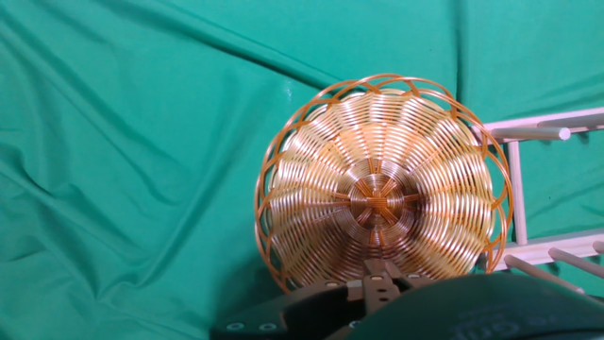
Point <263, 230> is 0.023 m above the table.
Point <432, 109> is 0.018 m above the table.
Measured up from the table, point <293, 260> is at 0.021 m.
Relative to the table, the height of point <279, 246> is 0.023 m.
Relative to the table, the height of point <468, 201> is 0.019 m.
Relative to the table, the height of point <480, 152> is 0.023 m.
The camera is 0.378 m above the table.
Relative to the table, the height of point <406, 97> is 0.019 m.
